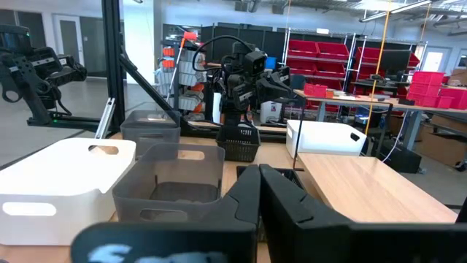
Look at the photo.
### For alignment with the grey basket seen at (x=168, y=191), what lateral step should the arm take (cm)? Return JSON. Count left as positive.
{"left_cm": 13.9}

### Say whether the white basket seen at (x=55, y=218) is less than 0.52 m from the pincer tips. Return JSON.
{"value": true}

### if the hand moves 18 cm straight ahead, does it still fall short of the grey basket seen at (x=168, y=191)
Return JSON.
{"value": true}

